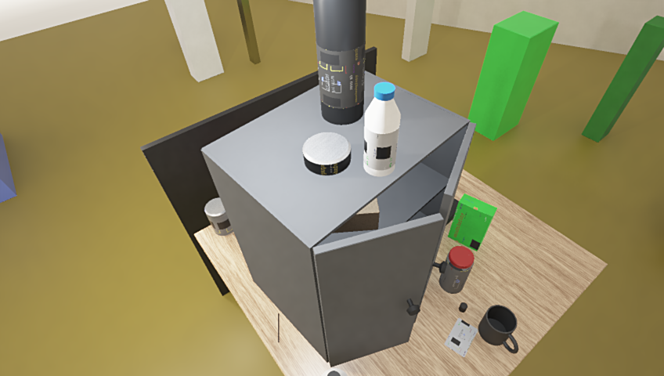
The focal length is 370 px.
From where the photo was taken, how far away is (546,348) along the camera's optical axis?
4.938ft

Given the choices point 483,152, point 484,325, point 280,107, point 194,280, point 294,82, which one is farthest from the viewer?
point 483,152

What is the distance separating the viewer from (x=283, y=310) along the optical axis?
965 millimetres

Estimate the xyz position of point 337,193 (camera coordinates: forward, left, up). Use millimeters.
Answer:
(615, -10, -10)

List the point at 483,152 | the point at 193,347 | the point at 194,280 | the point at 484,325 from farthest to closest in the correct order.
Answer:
1. the point at 483,152
2. the point at 194,280
3. the point at 193,347
4. the point at 484,325

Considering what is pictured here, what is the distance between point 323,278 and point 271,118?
0.355 meters

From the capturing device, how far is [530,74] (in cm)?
214.7

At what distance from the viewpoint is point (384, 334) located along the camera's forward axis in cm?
84.9

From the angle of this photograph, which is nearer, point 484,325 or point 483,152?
point 484,325

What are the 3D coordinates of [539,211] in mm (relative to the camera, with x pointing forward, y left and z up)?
(1984, -1112, -124)

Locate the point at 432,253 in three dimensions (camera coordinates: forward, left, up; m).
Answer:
(0.637, -0.174, -0.113)

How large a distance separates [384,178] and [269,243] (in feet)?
0.818

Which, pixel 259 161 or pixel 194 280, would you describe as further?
pixel 194 280

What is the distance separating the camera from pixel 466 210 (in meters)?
1.031

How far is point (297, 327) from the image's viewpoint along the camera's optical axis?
3.112ft

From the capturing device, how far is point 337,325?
2.413ft

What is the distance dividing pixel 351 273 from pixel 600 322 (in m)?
1.526

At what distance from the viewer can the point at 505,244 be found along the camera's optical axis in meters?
1.123

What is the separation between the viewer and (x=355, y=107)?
0.719 meters

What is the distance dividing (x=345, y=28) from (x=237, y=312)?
141.7 cm

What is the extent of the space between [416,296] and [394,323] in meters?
0.109

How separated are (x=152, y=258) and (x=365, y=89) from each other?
5.119 feet

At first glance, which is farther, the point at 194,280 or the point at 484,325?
the point at 194,280
